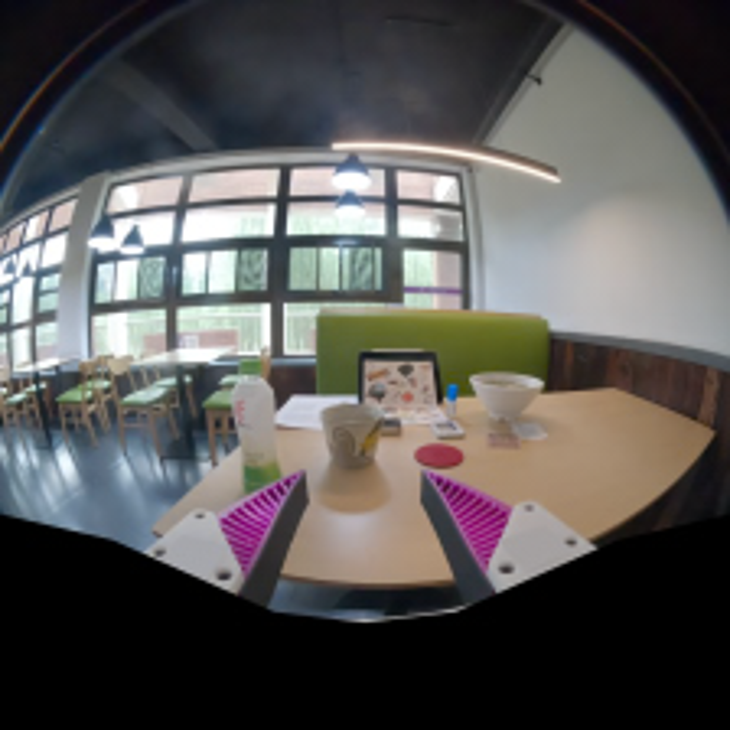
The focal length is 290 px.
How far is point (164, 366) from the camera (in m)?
1.743
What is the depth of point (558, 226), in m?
1.503
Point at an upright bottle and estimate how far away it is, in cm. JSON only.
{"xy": [255, 435], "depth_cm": 34.4}
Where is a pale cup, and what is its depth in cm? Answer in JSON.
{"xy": [350, 438], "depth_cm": 43.7}
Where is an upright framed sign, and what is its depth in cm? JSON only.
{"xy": [399, 379], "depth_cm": 86.6}
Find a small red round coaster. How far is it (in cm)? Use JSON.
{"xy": [441, 454], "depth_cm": 49.3}
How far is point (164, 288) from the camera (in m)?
2.715
